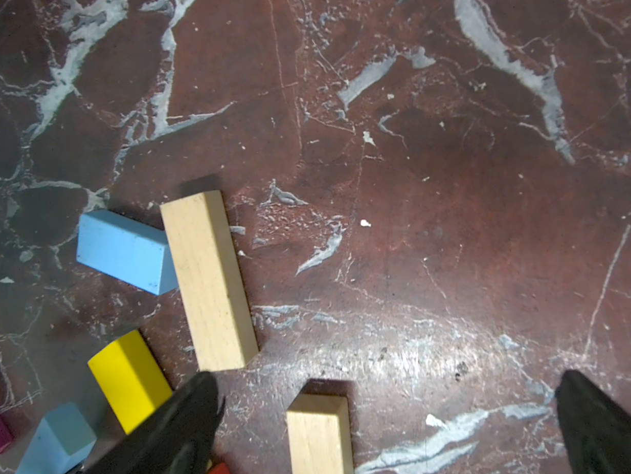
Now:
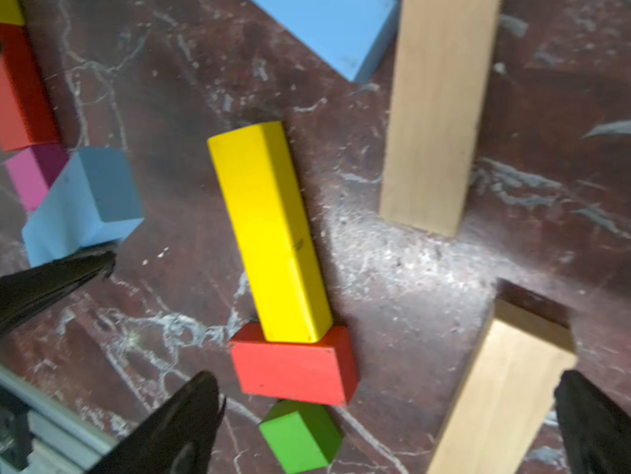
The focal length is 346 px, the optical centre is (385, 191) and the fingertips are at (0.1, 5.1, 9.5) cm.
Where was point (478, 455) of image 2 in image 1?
out of view
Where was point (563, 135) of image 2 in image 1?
[286, 277]
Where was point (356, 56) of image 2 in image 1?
[155, 280]
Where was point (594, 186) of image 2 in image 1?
[313, 300]
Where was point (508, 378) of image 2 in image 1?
[310, 452]
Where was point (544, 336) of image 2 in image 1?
[317, 409]
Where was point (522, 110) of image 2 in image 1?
[262, 272]
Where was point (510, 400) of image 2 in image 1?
[319, 469]
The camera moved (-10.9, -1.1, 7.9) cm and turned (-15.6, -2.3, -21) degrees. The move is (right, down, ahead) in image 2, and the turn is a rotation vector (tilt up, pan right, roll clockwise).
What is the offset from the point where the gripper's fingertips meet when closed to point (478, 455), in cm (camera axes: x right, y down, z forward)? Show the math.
In image 1: out of view, so can't triangulate
Estimated depth ≈ 13.8 cm
Right of the camera ≈ 3.7 cm
Down from the camera ≈ 9.9 cm
Offset = (right, down, depth) − fingertips = (3.7, 9.9, 13.8) − (0.1, 5.1, 9.5) = (3.6, 4.8, 4.3) cm
Would closing now pinch that exact spot? no
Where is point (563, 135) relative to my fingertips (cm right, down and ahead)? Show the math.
In image 1: (286, 277)
Lens distortion: small
Corrected for the turn = (286, 277) rotated by (15.6, 2.3, 21) degrees = (295, 145)
Parallax in x = 295 − 563 = -268 px
Pixels from centre = 295 − 385 = -90 px
Depth = (focal length × move right − pixels from centre × move ahead) ÷ parallax = (346 × (-10.9) − (-90) × 7.9) ÷ (-268) = (-3771.4 − (-711)) ÷ (-268) = -3060.4 ÷ (-268) = 11.4 cm
Right of the camera = (x − centre x) × depth ÷ focal length = (563 − 385) × 11.4 ÷ 346 = 5.9 cm
Down from the camera = (y − centre y) × depth ÷ focal length = (135 − 191) × 11.4 ÷ 346 = -1.8 cm
Offset = (right, down, depth) − fingertips = (5.9, -1.8, 11.4) − (0.1, 5.1, 9.5) = (5.8, -6.9, 1.9) cm
Would closing now pinch that exact spot? no
